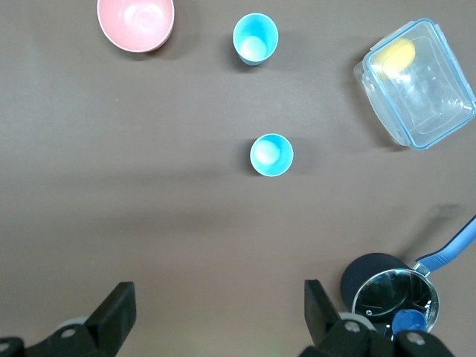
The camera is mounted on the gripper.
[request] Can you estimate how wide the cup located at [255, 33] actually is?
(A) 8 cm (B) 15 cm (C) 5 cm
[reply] A
